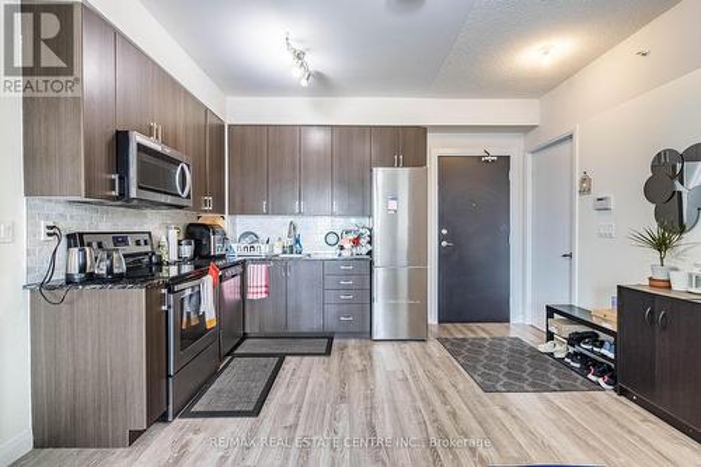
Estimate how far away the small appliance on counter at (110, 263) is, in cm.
233.8
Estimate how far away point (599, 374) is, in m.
2.959
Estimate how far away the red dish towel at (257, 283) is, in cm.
396.3
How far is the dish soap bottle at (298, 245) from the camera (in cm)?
449.2
